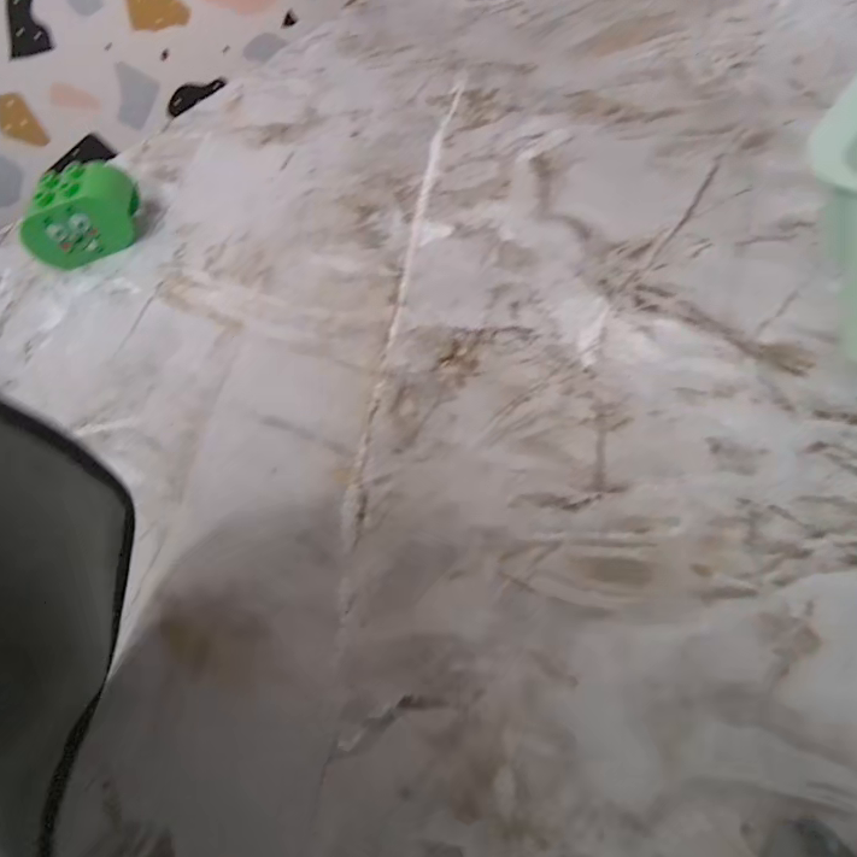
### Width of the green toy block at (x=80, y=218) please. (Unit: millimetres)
68

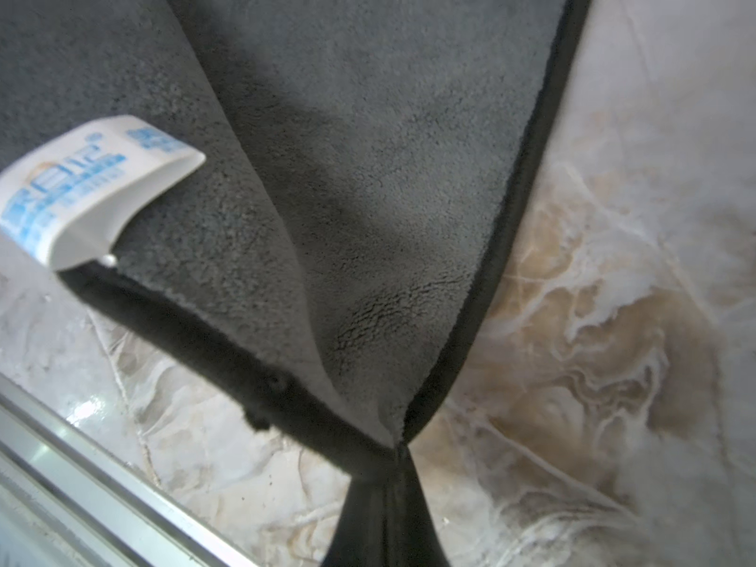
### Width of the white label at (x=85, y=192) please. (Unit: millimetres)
25

